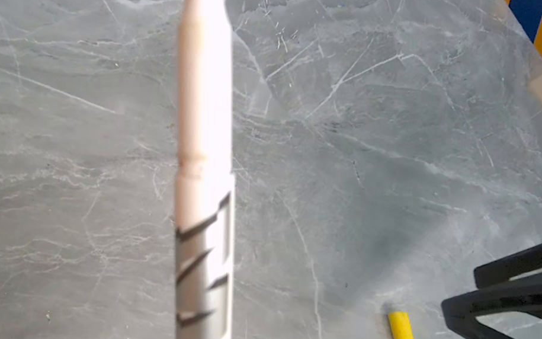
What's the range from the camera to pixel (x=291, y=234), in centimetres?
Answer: 26.3
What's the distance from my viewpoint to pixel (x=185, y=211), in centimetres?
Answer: 6.3
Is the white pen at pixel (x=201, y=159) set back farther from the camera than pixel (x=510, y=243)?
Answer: nope
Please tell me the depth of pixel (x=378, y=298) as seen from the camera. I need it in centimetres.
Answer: 28.3
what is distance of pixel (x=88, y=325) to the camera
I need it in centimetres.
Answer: 18.0
